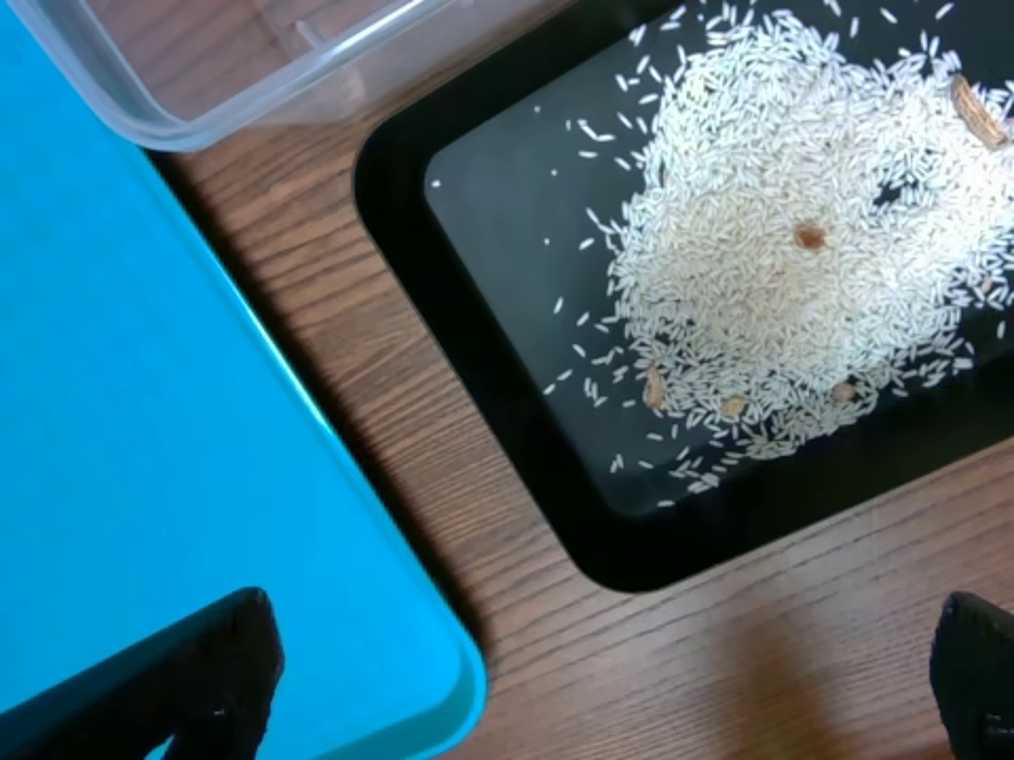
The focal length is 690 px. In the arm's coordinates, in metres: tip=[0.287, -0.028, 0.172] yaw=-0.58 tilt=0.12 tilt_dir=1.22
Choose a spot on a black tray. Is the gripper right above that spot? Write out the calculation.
Black tray: at (634, 547)
Spot straight below the gripper: (618, 326)
Gap right in the image ≈ 0.008 m
Gap up in the image ≈ -0.092 m
Image right, in the arm's axes = (cos(yaw), sin(yaw)) = (cos(-0.58), sin(-0.58)) = (0.836, -0.548)
Image up, in the arm's axes = (-sin(yaw), cos(yaw)) = (0.548, 0.836)
Move = gap right × image right + gap up × image up = 0.008 × (0.836, -0.548) + (-0.092) × (0.548, 0.836) = (-0.044, -0.081) m
Goal = tip + move = (0.287, -0.028) + (-0.044, -0.081) = (0.243, -0.109) m
Length of the move = √((-0.044)² + (-0.081)²) = 0.092 m
Lined up (within 0.02 m)? 0.092 ≥ 0.02, so no
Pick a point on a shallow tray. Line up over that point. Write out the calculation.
Shallow tray: at (461, 231)
Spot straight below the gripper: (618, 326)
Gap right in the image ≈ -0.060 m
Gap up in the image ≈ 0.037 m
Image right, in the arm's axes = (cos(yaw), sin(yaw)) = (cos(-0.58), sin(-0.58)) = (0.836, -0.548)
Image up, in the arm's axes = (-sin(yaw), cos(yaw)) = (0.548, 0.836)
Move = gap right × image right + gap up × image up = -0.060 × (0.836, -0.548) + 0.037 × (0.548, 0.836) = (-0.030, 0.064) m
Goal = tip + move = (0.287, -0.028) + (-0.030, 0.064) = (0.257, 0.036) m
Length of the move = √((-0.030)² + 0.064²) = 0.071 m
Lined up to begin with (within 0.02 m)? 0.071 ≥ 0.02, so no
